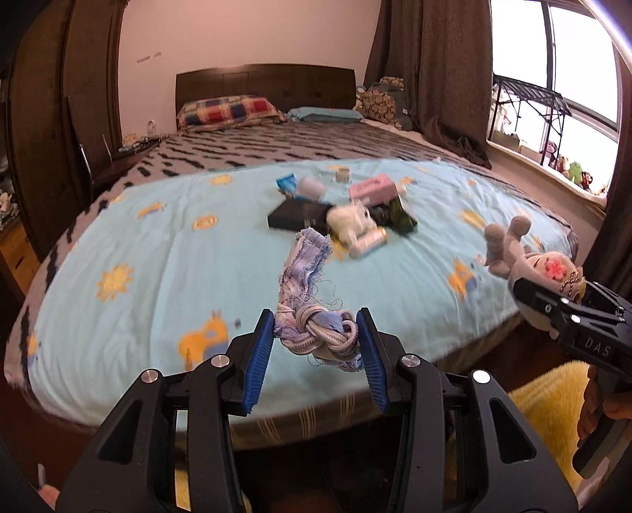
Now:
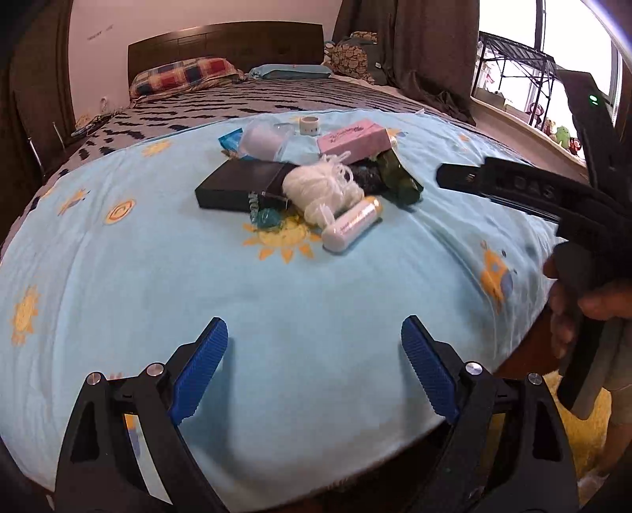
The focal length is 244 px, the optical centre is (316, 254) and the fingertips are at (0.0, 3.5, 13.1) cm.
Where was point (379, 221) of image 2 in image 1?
[385, 243]
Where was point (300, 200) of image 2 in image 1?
[336, 228]
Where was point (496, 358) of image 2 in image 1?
[462, 334]
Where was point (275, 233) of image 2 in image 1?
[320, 245]
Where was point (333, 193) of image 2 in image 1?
[357, 224]
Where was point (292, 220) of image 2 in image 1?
[331, 239]
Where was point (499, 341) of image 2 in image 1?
[464, 323]
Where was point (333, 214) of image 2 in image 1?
[356, 236]
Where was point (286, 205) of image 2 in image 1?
[328, 230]
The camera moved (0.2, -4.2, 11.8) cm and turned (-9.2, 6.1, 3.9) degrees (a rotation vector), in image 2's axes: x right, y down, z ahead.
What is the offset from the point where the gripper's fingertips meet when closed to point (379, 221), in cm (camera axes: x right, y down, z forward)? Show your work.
Same point in image 1: (385, 243)
Lens distortion: small
Corrected for the turn = (385, 243) rotated by (9.2, -6.1, -3.9) degrees = (357, 200)
Shift in x = 357 − 379 = -22 px
Pixels from centre = 357 − 316 = 41 px
Depth = (focal length × move right − pixels from centre × move ahead) / shift = (244 × 0.2 − 41 × 11.8) / (-22) = (48.8 − 483.8) / (-22) = -435 / (-22) = 19.8 cm
Right of the camera ≈ 5.3 cm
Down from the camera ≈ -2.7 cm
Offset = (right, down, depth) − fingertips = (5.3, -2.7, 19.8) − (0.0, 3.5, 13.1) = (5.3, -6.2, 6.7) cm
Between the fingers? no
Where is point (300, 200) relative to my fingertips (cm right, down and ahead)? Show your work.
Same point in image 1: (336, 228)
Lens distortion: small
Corrected for the turn = (336, 228) rotated by (9.2, -6.1, -3.9) degrees = (307, 187)
Shift in y = 187 − 200 = -13 px
Pixels from centre = 187 − 254 = -67 px
Depth = (focal length × move down − pixels from centre × move ahead) / shift = (244 × (-4.2) − (-67) × 11.8) / (-13) = (-1024.8 − (-790.6)) / (-13) = -234.2 / (-13) = 18.0 cm
Right of the camera = (x − centre x) × depth / focal length = (300 − 316) × 18.0 / 244 = -1.2 cm
Down from the camera = (y − centre y) × depth / focal length = (200 − 254) × 18.0 / 244 = -4.0 cm
Offset = (right, down, depth) − fingertips = (-1.2, -4.0, 18.0) − (0.0, 3.5, 13.1) = (-1.2, -7.5, 4.9) cm
Between the fingers? no
